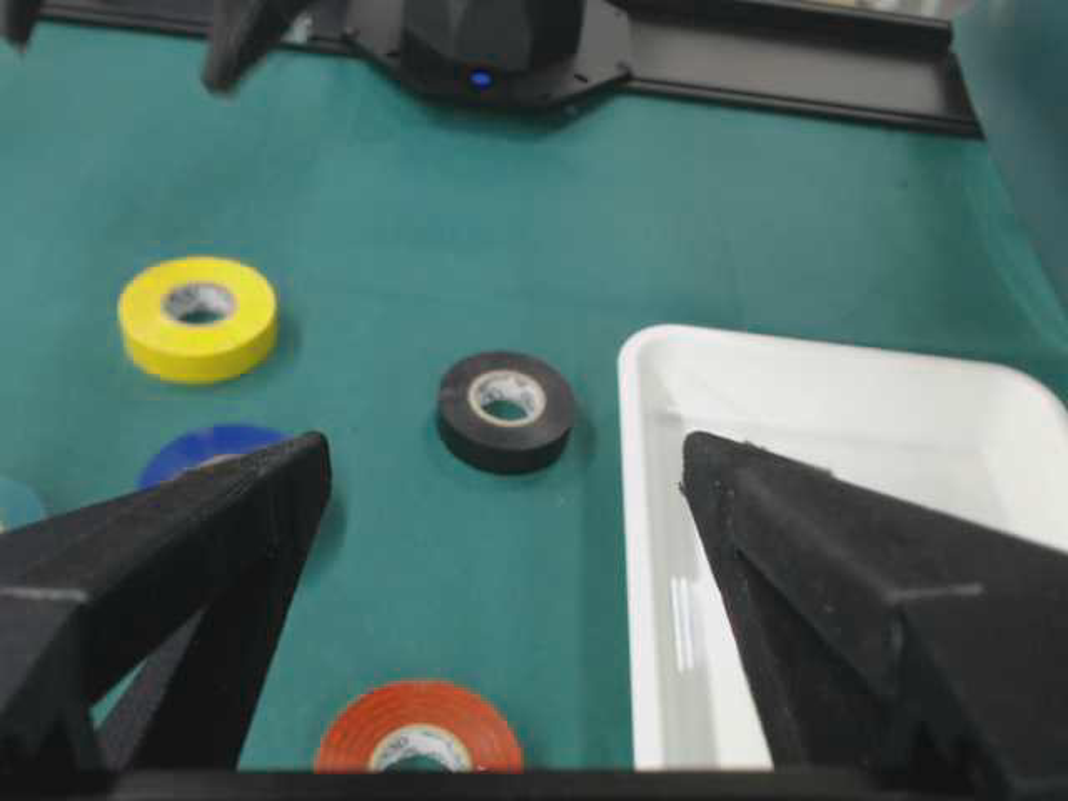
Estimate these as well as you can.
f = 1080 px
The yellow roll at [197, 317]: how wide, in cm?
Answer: ~7.1 cm
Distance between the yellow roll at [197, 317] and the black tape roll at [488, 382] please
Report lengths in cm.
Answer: ~14.7 cm
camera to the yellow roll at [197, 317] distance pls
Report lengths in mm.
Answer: ~529 mm
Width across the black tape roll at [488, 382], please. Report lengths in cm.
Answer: ~6.2 cm
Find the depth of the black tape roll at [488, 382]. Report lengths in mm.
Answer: ~512 mm
